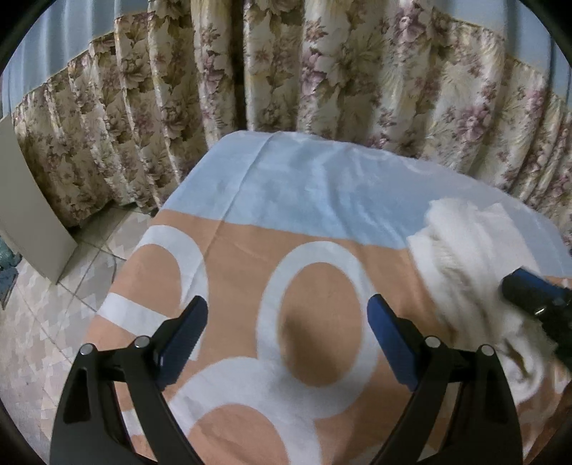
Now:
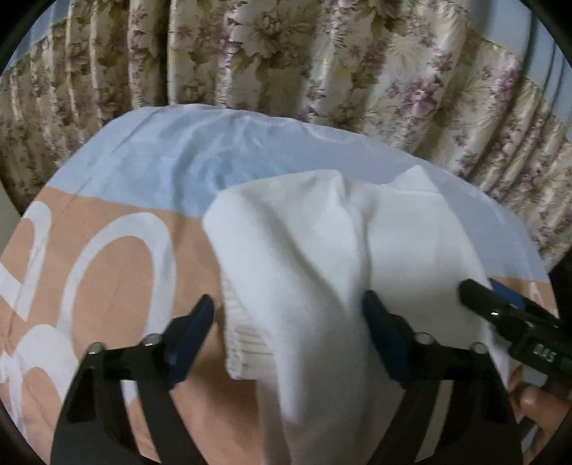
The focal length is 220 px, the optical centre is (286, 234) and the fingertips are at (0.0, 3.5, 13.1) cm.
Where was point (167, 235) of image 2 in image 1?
[356, 261]
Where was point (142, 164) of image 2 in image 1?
[289, 193]
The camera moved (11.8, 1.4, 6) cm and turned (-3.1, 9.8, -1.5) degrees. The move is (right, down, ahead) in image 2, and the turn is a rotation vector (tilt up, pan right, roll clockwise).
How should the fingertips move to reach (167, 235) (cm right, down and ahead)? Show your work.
In image 1: (356, 261)
Lens distortion: too large to triangulate
Depth: about 14.8 cm
Right of the camera: about -8.9 cm
Down from the camera: about 0.1 cm
Offset = (right, down, depth) - fingertips = (-8.9, 0.1, 14.8) - (0.0, 3.5, 13.1) = (-8.9, -3.4, 1.7) cm
Between the fingers? no
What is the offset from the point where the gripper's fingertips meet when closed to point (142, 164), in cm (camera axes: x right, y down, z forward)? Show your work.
In image 1: (289, 193)
Lens distortion: too large to triangulate
Depth: about 19.0 cm
Right of the camera: about -15.4 cm
Down from the camera: about -7.5 cm
Offset = (right, down, depth) - fingertips = (-15.4, -7.5, 19.0) - (0.0, 3.5, 13.1) = (-15.4, -11.0, 5.9) cm
Between the fingers? no
